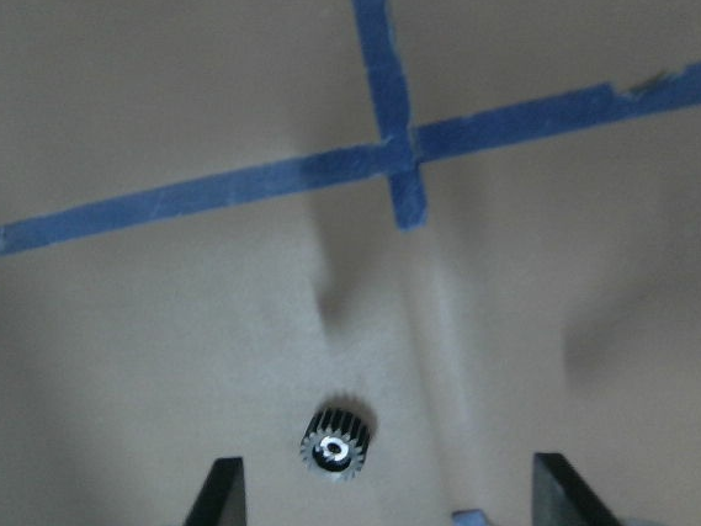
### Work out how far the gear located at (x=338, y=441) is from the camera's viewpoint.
186 mm

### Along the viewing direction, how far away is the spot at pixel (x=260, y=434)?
201 mm

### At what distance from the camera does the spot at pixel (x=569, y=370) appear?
172 mm

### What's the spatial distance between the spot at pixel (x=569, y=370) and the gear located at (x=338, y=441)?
76 mm

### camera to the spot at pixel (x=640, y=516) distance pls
184 mm

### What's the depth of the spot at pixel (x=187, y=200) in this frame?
177 mm

